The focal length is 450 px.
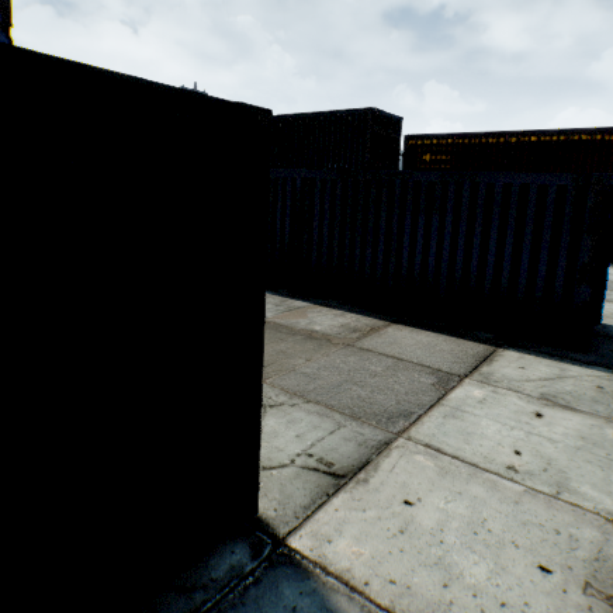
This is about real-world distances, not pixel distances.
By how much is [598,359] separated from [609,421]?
96.3 inches

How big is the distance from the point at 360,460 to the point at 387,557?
1139mm

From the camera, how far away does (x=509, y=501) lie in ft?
12.9

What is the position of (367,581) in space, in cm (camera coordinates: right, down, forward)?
(40, 176, 312)

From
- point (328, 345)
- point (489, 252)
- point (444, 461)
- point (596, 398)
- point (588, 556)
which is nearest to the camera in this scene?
point (588, 556)

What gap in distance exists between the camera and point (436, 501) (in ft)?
12.8

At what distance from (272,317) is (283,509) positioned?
546 cm

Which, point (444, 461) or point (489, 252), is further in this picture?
point (489, 252)

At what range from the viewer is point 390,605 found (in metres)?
2.96

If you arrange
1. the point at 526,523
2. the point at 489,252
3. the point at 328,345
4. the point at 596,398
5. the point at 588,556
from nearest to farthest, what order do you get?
1. the point at 588,556
2. the point at 526,523
3. the point at 596,398
4. the point at 328,345
5. the point at 489,252

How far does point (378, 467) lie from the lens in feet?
14.2

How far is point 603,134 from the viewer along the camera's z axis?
1924 cm

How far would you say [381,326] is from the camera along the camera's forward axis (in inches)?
341

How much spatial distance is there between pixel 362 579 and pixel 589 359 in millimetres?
6127

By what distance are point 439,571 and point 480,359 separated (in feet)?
14.7

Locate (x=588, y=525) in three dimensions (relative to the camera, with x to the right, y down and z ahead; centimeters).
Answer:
(222, 169, 369)

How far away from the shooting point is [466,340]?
8.05m

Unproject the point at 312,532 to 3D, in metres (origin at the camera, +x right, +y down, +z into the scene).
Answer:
(0.05, 1.64, 3.51)

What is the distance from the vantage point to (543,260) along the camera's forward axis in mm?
7838

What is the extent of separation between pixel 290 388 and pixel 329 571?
9.17 feet

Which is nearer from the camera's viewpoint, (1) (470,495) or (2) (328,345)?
(1) (470,495)

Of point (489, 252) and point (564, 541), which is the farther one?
point (489, 252)

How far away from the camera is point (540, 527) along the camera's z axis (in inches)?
143
